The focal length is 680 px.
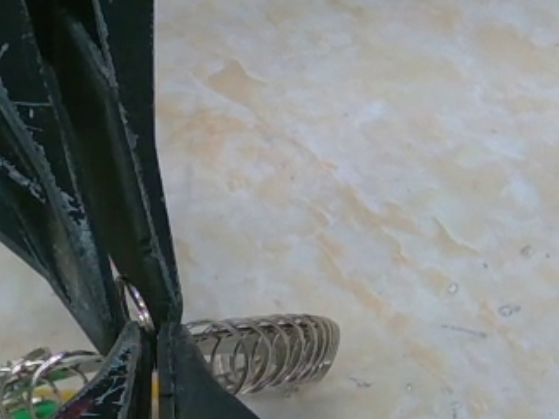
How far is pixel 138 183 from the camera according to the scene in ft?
0.480

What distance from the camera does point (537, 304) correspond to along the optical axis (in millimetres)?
318

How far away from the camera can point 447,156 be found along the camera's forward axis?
0.374 metres

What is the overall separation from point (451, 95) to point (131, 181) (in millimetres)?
298

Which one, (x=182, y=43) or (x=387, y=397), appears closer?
(x=387, y=397)

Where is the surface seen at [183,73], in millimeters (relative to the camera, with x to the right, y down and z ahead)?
(-56, -78, 391)

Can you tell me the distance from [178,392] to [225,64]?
321 mm

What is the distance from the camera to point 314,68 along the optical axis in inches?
16.06

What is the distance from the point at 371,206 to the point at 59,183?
224 mm

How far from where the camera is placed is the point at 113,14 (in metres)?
0.145

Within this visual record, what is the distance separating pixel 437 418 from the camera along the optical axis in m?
0.273

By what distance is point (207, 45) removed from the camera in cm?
41.0

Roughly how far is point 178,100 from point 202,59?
40 millimetres

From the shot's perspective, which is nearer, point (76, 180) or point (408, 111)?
point (76, 180)

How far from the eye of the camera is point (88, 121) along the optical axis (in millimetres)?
150

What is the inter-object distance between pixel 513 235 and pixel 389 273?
2.73 inches

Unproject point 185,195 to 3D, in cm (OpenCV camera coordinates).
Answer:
(-4.6, -0.7, 33.0)

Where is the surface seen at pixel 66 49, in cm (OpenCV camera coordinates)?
(-4.8, -3.6, 14.9)

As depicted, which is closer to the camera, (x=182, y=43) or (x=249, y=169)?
(x=249, y=169)

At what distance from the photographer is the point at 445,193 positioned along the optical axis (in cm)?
35.5

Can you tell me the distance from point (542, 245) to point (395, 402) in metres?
0.119

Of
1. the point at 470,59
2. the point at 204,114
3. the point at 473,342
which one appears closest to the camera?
the point at 473,342

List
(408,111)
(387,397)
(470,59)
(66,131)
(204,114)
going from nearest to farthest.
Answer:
(66,131) < (387,397) < (204,114) < (408,111) < (470,59)
